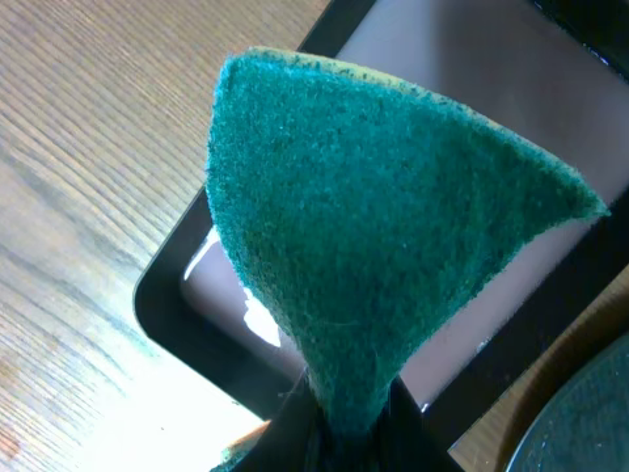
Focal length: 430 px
How far away from the viewer does the surface at (152, 126) sit, in centimetres? about 25.8 cm
How far away from the viewer does the green sponge at (372, 224) sit, in centimetres? about 6.8 cm
How far away from the viewer does the surface at (490, 201) sit, in centimetres? about 6.8 cm
How far away from the viewer does the surface at (118, 408) sit, in centimetres? about 29.8 cm
How far away from the viewer does the surface at (495, 241) sit, in centimetres? about 6.9 cm
How far away from the viewer does the surface at (311, 180) sit, in centimetres? about 7.0 cm
